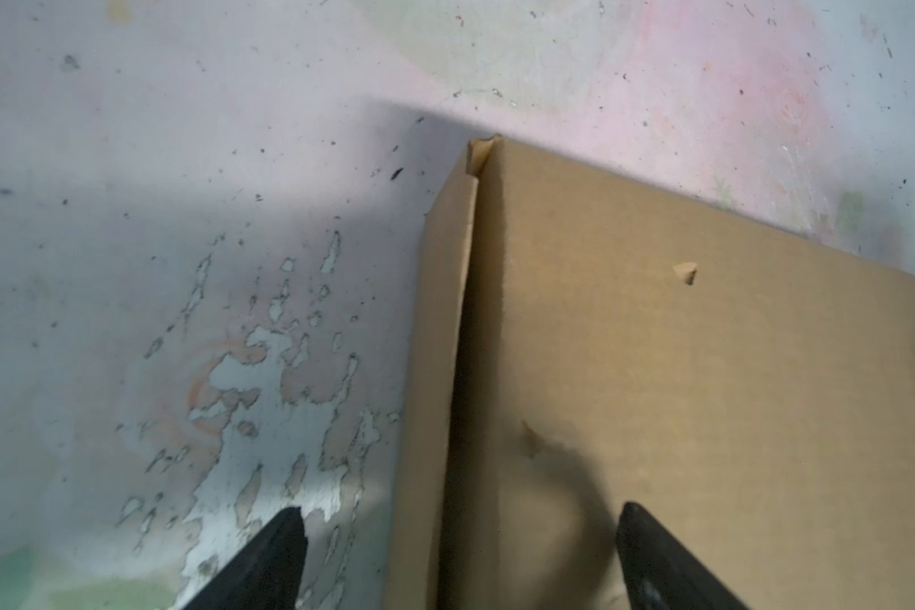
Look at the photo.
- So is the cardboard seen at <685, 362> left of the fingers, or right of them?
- Right.
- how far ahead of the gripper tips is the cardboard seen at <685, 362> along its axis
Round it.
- 0.04 m.
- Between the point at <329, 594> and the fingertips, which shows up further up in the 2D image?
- The fingertips.
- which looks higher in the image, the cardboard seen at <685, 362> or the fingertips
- The cardboard seen at <685, 362>.
